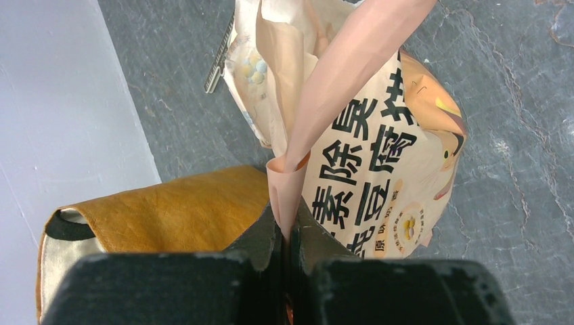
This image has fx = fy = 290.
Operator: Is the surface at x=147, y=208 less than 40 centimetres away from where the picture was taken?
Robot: yes
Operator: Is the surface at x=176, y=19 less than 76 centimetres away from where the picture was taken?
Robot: yes
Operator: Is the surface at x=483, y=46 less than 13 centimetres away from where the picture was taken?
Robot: no
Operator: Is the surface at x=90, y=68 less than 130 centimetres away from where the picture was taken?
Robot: yes
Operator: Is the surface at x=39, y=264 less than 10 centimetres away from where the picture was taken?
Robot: no
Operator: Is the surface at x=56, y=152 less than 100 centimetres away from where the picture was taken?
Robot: yes
